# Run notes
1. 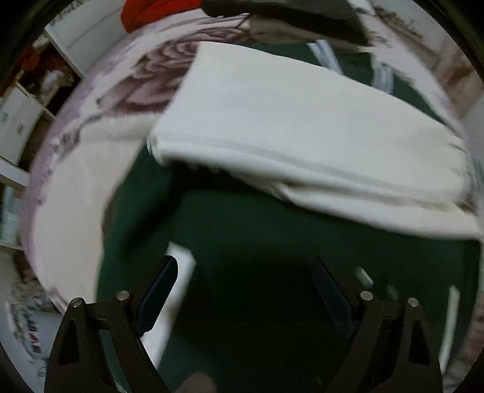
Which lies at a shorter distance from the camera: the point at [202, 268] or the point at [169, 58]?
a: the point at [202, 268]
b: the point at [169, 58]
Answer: a: the point at [202, 268]
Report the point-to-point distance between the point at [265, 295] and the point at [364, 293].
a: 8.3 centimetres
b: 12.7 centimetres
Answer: a: 8.3 centimetres
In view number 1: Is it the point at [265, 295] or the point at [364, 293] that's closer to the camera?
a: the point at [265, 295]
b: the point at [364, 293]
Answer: b: the point at [364, 293]
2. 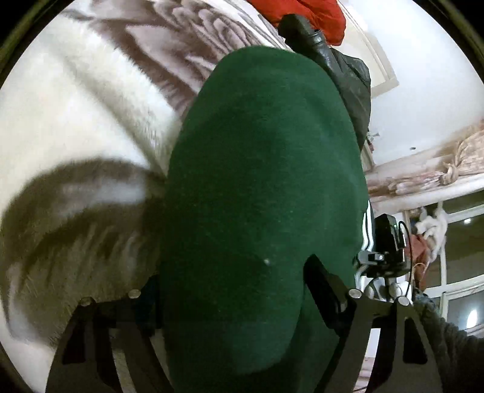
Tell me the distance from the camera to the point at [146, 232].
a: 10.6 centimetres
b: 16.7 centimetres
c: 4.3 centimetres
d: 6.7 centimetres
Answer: a: 10.6 centimetres
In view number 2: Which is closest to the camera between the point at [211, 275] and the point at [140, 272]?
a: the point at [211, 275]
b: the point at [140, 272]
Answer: a: the point at [211, 275]
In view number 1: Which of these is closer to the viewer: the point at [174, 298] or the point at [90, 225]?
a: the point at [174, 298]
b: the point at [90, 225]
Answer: a: the point at [174, 298]
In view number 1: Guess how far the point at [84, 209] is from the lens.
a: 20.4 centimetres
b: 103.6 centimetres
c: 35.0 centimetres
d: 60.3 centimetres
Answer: a: 20.4 centimetres
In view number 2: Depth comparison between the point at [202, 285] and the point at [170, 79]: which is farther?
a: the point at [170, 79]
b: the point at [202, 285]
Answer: a: the point at [170, 79]
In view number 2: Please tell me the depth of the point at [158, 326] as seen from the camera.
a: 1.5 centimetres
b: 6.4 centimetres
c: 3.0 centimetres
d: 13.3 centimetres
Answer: b: 6.4 centimetres
